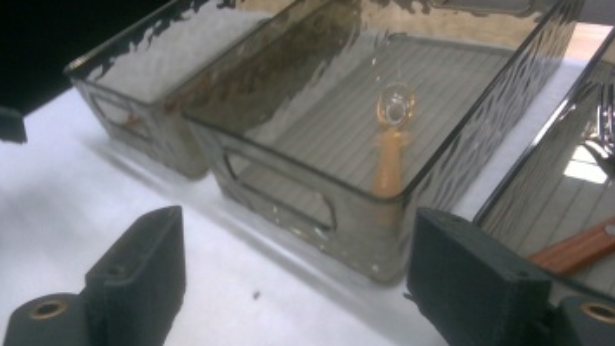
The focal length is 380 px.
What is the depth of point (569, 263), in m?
0.189
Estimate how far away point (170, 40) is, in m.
0.406
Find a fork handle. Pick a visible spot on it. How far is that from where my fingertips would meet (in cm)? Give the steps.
Where the fingertips would meet: pixel (292, 227), depth ≈ 11.2 cm
Fork handle: pixel (562, 258), depth ≈ 19.2 cm
Ahead = object depth - fingertip depth = 19.2 - 11.2 = 8.0 cm
Right of the fingertips ≈ 14.5 cm
Down from the fingertips ≈ 2.1 cm
Total distance = √(ahead² + right² + down²) = √(8.0² + 14.5² + 2.1²) = 16.7 cm
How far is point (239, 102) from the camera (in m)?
0.274
